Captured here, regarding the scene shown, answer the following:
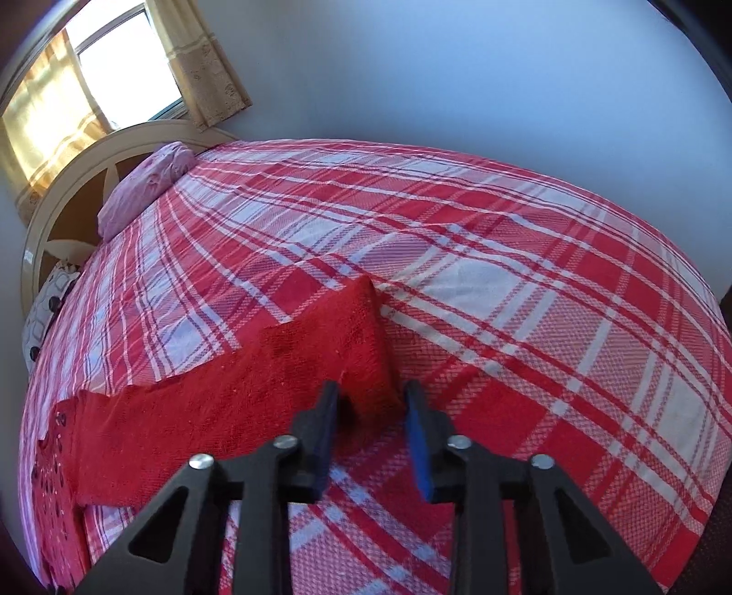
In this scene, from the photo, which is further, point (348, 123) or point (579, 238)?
point (348, 123)

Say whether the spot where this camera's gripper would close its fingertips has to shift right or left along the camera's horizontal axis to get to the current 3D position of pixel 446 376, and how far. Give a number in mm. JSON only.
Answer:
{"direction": "right", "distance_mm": 36}

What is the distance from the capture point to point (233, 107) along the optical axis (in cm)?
114.1

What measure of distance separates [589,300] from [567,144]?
94.1cm

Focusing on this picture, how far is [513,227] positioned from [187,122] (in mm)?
1735

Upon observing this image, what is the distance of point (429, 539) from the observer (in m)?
0.085

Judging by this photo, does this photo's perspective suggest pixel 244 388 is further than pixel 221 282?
No

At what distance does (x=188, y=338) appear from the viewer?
0.225 m

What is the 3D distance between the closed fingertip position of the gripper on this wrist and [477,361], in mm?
54

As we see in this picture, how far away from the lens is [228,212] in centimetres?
38.1

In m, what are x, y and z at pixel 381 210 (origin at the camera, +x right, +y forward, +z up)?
(0.012, 0.252, 0.098)

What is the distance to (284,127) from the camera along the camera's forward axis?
4.849 feet

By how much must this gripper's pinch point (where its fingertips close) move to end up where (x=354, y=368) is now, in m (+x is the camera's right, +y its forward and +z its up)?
(-0.008, 0.001, 0.012)

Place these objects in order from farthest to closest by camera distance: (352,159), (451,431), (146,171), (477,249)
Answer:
1. (146,171)
2. (352,159)
3. (477,249)
4. (451,431)

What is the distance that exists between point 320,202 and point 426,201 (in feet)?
0.406

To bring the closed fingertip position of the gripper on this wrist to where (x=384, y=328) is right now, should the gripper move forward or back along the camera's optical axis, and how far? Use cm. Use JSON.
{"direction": "forward", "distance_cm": 2.9}

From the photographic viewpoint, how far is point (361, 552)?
8.7 cm

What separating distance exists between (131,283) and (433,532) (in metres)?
0.566

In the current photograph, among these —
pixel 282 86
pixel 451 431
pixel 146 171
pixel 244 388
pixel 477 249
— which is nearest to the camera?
pixel 451 431

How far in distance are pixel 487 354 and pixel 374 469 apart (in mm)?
77

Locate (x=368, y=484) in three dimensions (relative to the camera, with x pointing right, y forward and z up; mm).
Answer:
(0, 106, -73)

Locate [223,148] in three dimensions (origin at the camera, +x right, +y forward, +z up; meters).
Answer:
(-0.709, 1.054, 0.814)

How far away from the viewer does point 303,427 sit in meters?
0.085

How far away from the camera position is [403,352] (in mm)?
145

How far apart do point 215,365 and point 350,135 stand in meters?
1.702

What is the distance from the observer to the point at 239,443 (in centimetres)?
13.4

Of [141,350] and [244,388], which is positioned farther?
[141,350]
